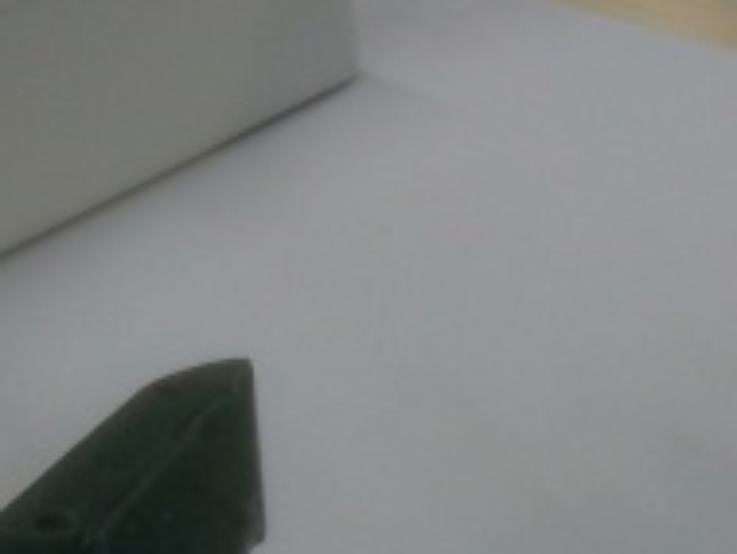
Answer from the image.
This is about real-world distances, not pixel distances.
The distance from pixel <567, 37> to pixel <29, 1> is 24 centimeters.
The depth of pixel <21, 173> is 35 centimeters.
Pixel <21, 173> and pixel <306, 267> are 12 centimeters apart.
